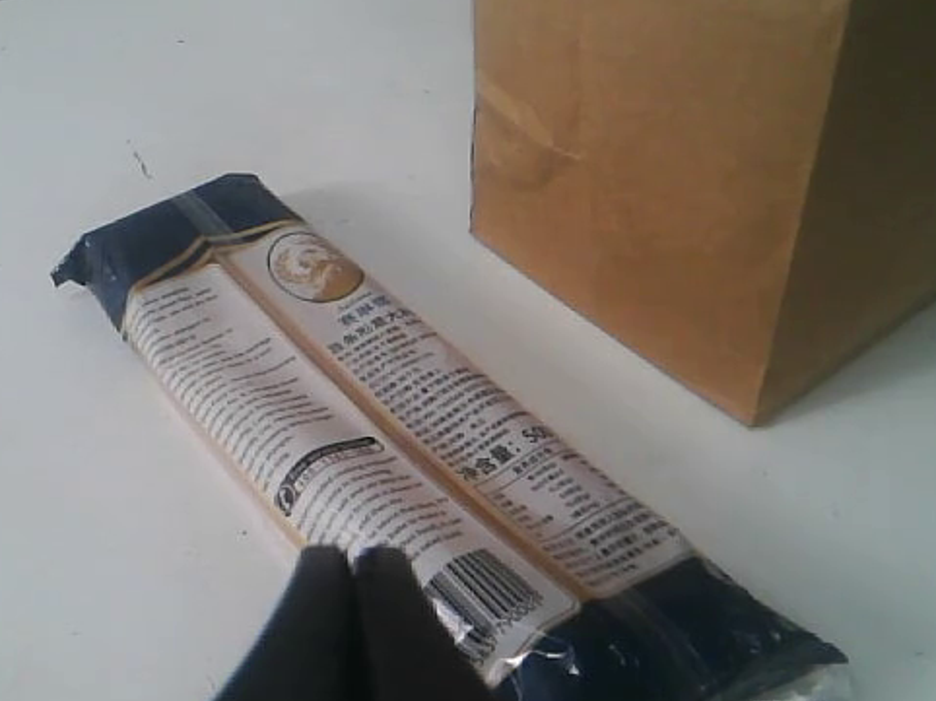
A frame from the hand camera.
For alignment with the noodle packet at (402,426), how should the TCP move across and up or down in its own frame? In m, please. Right 0.017 metres; down 0.045 metres.
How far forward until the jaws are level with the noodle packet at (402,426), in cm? Roughly 15.6 centimetres.
